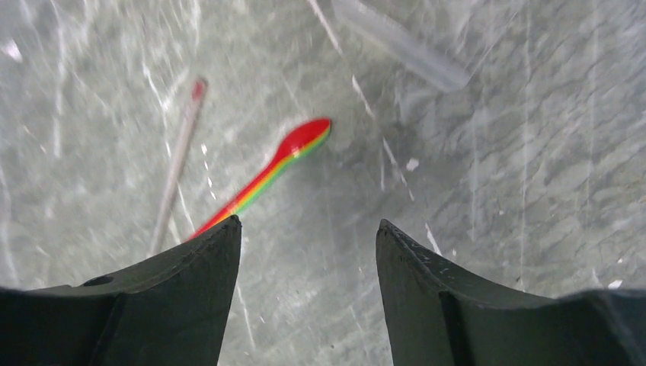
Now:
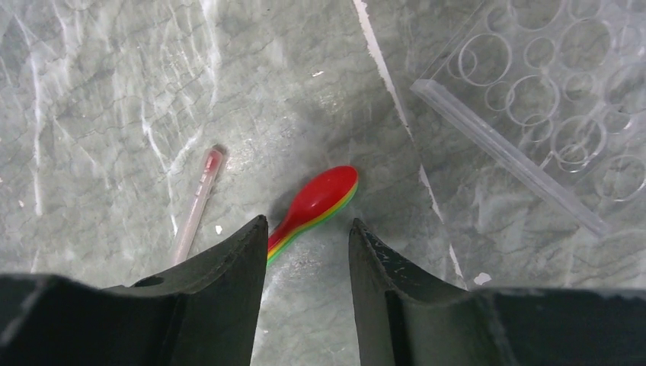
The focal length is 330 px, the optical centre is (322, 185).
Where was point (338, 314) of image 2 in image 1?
[304, 213]
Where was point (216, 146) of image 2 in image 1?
[200, 79]
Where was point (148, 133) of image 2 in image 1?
[147, 76]
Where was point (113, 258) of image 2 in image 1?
[118, 187]
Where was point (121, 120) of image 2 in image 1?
[127, 68]
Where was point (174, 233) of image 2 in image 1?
[168, 158]
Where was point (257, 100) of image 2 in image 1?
[229, 39]
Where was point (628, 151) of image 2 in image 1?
[494, 48]
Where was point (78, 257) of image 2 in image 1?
[88, 190]
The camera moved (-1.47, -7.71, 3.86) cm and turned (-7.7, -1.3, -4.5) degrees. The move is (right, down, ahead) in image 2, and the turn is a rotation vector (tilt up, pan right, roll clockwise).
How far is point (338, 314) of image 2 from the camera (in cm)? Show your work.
Match in image 1: (304, 213)
Lens distortion: small
Without the rotation = (304, 213) rotated by (7.7, 1.3, 4.5) degrees = (311, 167)
Parallax in y = 167 − 314 = -147 px
Pixels from centre = 167 − 185 = -18 px
Depth = (focal length × move down − pixels from centre × move ahead) / parallax = (330 × (-7.71) − (-18) × 3.86) / (-147) = (-2544.3 − (-69.48)) / (-147) = -2474.82 / (-147) = 16.8 cm
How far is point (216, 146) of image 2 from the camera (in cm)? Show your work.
Match in image 1: (200, 79)
Lens distortion: small
Without the rotation = (200, 79) rotated by (7.7, 1.3, 4.5) degrees = (213, 19)
Parallax in y = 19 − 146 = -127 px
Pixels from centre = 19 − 185 = -166 px
Depth = (focal length × move down − pixels from centre × move ahead) / parallax = (330 × (-7.71) − (-166) × 3.86) / (-127) = (-2544.3 − (-640.76)) / (-127) = -1903.54 / (-127) = 15.0 cm
